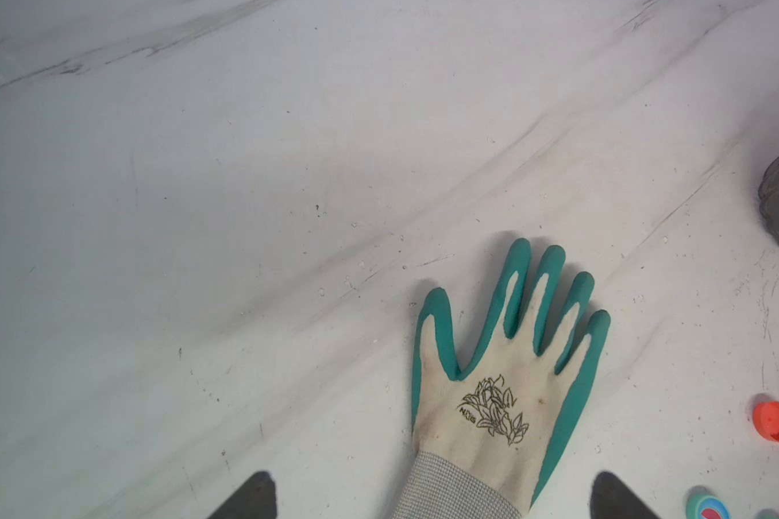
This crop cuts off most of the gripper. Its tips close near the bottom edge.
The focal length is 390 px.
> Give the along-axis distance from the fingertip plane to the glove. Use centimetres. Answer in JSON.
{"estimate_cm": 12.6}
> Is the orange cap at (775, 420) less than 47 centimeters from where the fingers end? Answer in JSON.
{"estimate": true}
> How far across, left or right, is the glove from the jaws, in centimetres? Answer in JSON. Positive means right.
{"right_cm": 3.7}
